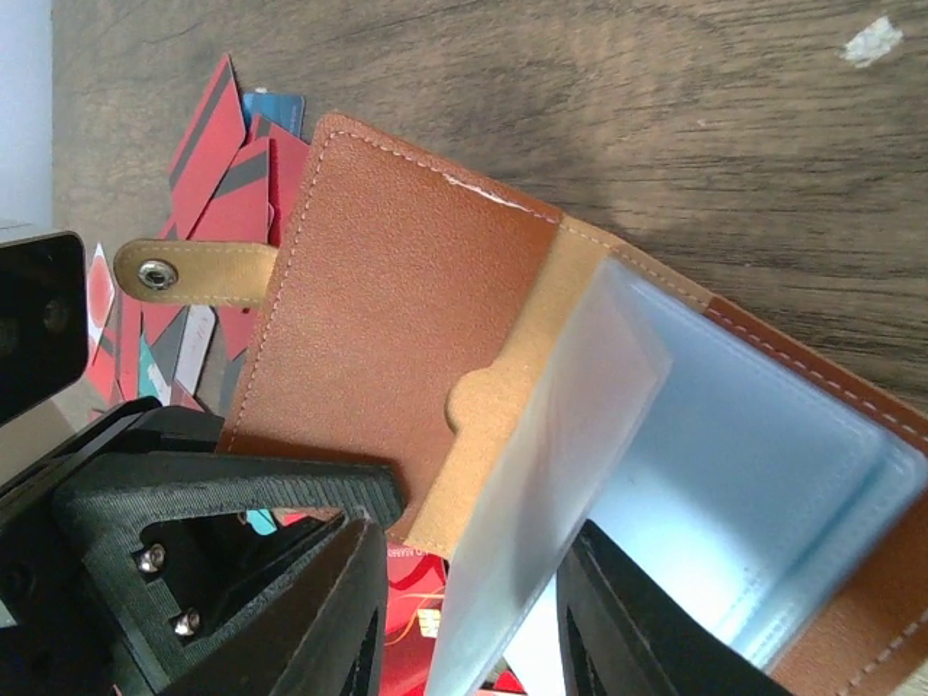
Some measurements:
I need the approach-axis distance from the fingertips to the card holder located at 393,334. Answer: 2.1 in
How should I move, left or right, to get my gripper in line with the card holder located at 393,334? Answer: Left
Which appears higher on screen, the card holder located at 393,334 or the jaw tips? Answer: The card holder located at 393,334
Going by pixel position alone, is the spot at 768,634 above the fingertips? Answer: No
